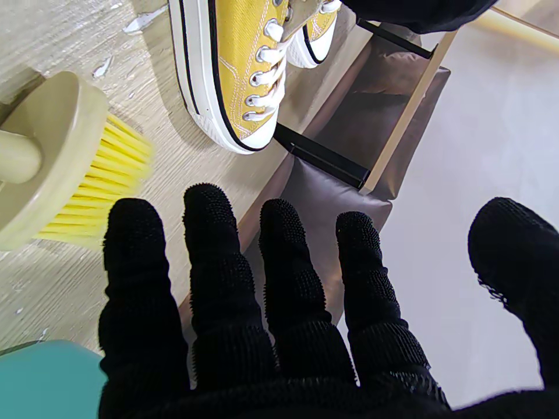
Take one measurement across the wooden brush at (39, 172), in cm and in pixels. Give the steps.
Actual size: about 7.1 cm
Edges: (23, 100), (55, 240)
Size in the image = sqrt((55 - 23)^2 + (240 - 100)^2) = 144 px
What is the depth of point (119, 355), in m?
0.09
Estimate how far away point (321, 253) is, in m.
0.55
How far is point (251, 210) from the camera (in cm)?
55.0
